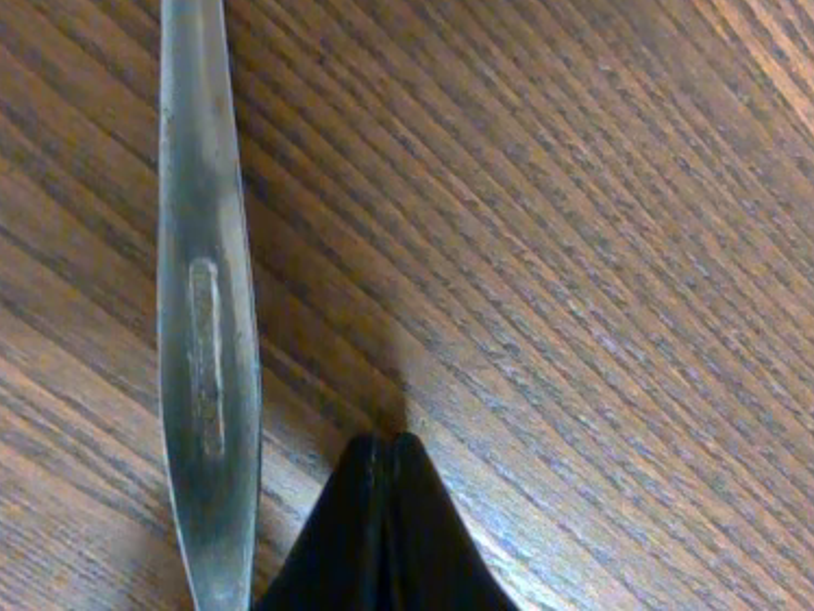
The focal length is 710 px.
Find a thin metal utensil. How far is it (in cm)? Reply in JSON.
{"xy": [207, 340], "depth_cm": 8.8}
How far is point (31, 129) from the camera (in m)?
0.083
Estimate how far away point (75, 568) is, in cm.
9.4
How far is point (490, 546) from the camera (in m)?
0.103
